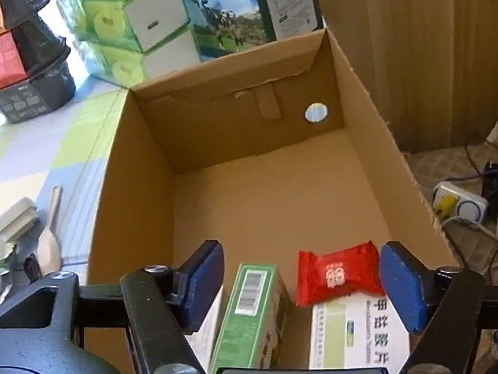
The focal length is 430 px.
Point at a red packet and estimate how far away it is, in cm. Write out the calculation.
Pixel: (323, 277)
Edges: (334, 252), (340, 296)
Span in the image = √((340 - 334)² + (296 - 252)²) = 44 px
Real span ≈ 3.3 cm
Depth = focal length · real span / span in the image = 430 · 3.3 / 44 = 32.2 cm
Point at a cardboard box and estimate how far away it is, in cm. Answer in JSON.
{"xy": [217, 151], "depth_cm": 47.7}
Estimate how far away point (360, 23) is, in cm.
77.4
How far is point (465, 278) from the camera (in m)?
0.089
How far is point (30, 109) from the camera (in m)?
0.661
